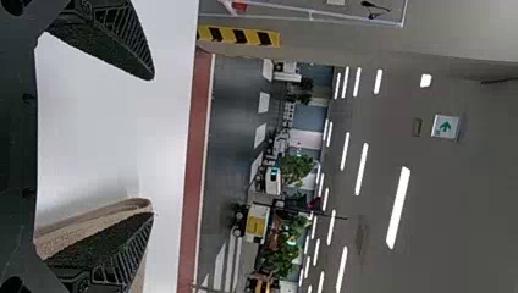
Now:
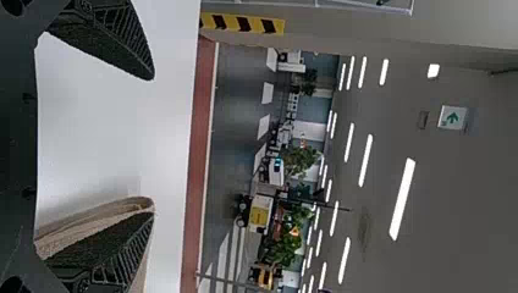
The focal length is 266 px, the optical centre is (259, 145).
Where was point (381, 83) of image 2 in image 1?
[376, 92]
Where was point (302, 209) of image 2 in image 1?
[299, 218]
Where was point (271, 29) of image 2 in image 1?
[267, 42]
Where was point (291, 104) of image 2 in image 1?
[287, 113]
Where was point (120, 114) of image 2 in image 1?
[122, 131]
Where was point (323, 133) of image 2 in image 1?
[319, 142]
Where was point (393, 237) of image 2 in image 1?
[390, 245]
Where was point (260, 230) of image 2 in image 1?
[257, 239]
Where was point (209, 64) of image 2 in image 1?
[206, 74]
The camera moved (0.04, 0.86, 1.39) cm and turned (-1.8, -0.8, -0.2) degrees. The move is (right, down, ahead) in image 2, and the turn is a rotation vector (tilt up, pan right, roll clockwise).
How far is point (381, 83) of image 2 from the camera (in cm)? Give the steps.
In image 1: (376, 92)
Lens distortion: small
With the camera's turn undone = (376, 92) rotated by (1.8, 0.8, 0.2) degrees = (381, 83)
Shift in x = 381 − 381 = 0 px, too small to triangulate
Estimated depth ≈ 592.2 cm
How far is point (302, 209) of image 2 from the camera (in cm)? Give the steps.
In image 1: (299, 218)
Lens distortion: small
With the camera's turn undone = (299, 218) rotated by (1.8, 0.8, 0.2) degrees = (302, 209)
Shift in x = 302 − 302 = 0 px, too small to triangulate
Estimated depth ≈ 1271.6 cm
